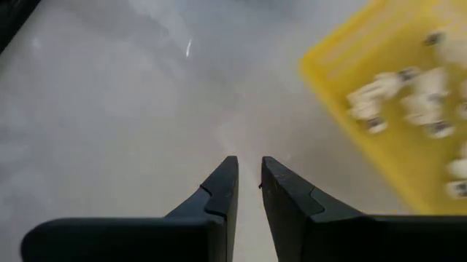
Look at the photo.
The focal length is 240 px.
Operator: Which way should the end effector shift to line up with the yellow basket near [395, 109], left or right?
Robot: Right
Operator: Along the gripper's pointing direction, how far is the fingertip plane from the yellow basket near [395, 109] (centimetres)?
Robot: 7.4 centimetres
